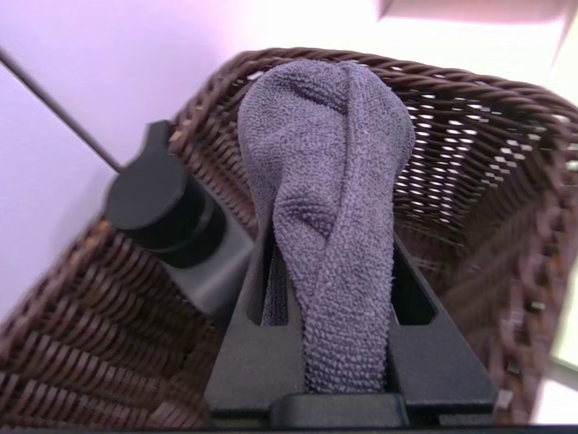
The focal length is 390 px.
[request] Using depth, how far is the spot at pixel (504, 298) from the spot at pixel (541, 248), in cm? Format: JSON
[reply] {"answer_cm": 2.2}
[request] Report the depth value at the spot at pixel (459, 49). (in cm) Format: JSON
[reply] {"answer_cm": 34.1}
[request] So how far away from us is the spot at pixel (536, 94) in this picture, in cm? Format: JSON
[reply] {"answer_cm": 16.5}
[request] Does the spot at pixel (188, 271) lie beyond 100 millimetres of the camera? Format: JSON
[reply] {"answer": true}
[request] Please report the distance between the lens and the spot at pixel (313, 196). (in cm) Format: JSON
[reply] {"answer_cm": 9.7}
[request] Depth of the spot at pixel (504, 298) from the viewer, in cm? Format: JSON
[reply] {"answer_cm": 13.2}
